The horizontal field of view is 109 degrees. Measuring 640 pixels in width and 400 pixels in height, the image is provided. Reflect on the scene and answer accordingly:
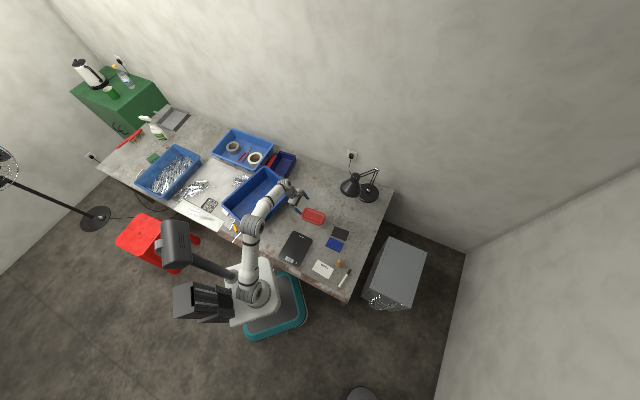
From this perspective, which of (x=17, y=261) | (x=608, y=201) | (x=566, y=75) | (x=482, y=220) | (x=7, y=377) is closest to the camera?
(x=566, y=75)

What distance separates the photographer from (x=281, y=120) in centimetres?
181.5

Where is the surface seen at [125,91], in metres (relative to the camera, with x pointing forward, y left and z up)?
(2.199, 1.865, 1.040)

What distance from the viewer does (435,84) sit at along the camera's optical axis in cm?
105.7

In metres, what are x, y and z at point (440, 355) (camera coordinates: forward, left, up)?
(1.836, -0.965, -1.245)

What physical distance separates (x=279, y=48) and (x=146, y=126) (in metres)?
1.780

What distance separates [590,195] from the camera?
1.120m

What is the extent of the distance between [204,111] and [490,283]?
284.4cm

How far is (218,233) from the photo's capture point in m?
1.688

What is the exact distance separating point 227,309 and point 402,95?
1480mm

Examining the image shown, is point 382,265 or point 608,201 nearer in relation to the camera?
point 608,201

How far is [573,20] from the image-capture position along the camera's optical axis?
2.340 feet

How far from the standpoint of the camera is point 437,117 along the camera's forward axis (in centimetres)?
118.6

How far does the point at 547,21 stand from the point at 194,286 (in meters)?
1.641

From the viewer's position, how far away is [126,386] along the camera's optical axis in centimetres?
185.2

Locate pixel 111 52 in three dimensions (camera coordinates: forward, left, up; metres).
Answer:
(2.168, 1.971, 1.394)

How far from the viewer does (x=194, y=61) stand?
1.716m

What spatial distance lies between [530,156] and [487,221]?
0.680m

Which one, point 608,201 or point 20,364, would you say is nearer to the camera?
point 608,201

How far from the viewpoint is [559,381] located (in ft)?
2.975

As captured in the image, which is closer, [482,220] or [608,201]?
[608,201]

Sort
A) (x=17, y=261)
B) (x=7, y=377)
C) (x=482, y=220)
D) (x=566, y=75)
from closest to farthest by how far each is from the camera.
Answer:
(x=566, y=75) → (x=482, y=220) → (x=7, y=377) → (x=17, y=261)

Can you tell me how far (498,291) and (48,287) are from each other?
3927mm
